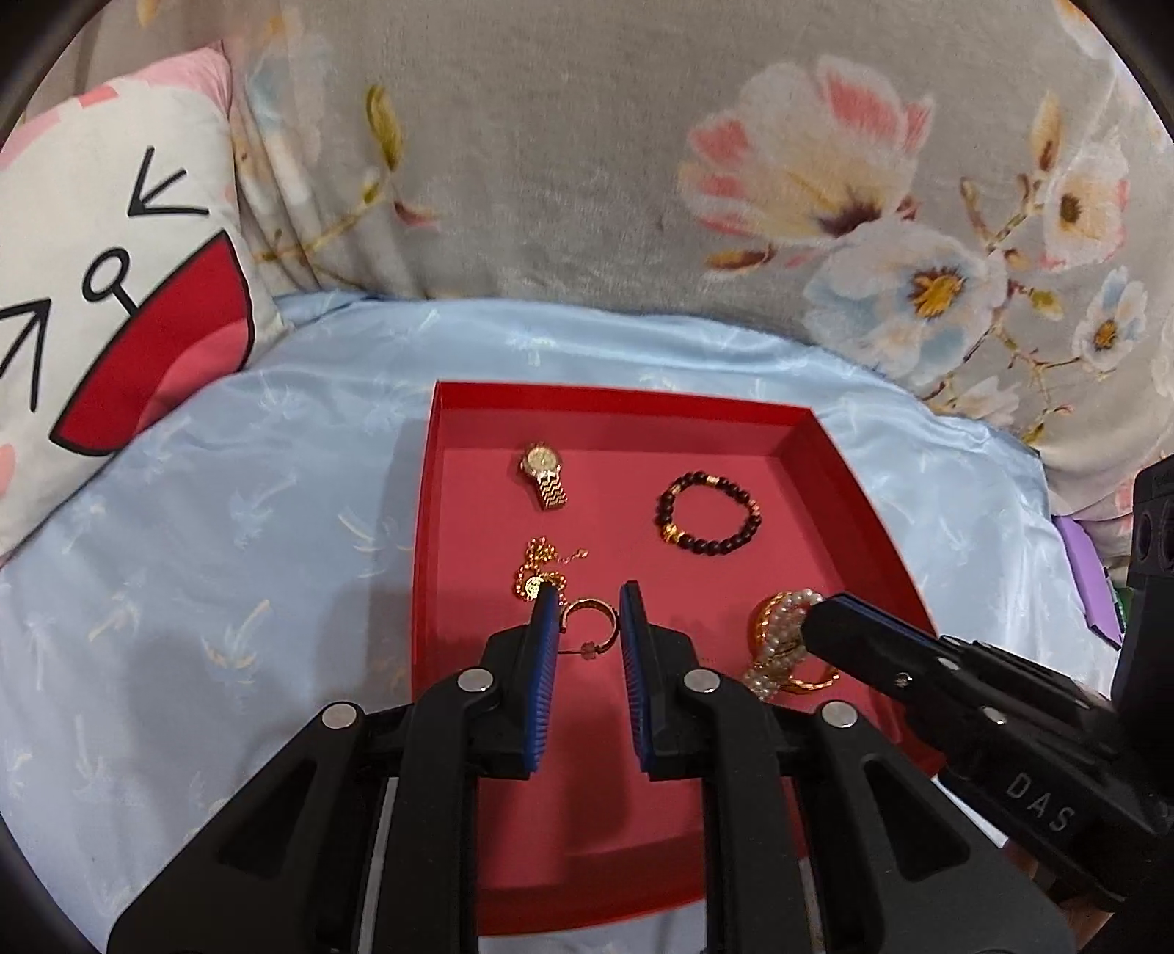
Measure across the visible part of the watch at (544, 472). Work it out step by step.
Physical size ≈ 3.7 cm
Opposite edges: (530, 447), (563, 505)
Apparent size = √((563 − 530)² + (505 − 447)²) = 67 px
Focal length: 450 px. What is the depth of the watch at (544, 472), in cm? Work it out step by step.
Distance = focal length × physical size / apparent size = 450 × 3.7 / 67 = 24.9 cm
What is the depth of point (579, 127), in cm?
23.7
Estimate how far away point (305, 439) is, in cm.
23.1
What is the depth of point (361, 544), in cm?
20.4
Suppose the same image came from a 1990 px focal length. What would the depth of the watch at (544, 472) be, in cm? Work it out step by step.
Distance = focal length × physical size / apparent size = 1990 × 3.7 / 67 = 109.9 cm
